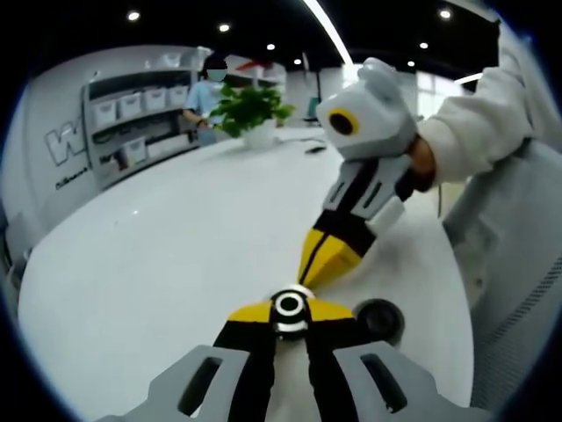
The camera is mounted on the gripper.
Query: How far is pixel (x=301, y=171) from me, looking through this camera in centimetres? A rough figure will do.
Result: 44cm.
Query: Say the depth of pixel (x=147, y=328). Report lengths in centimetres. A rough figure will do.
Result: 11cm.
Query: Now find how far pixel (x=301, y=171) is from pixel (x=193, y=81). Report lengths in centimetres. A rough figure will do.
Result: 244cm.
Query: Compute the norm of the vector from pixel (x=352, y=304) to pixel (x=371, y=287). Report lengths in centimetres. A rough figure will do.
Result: 3cm.
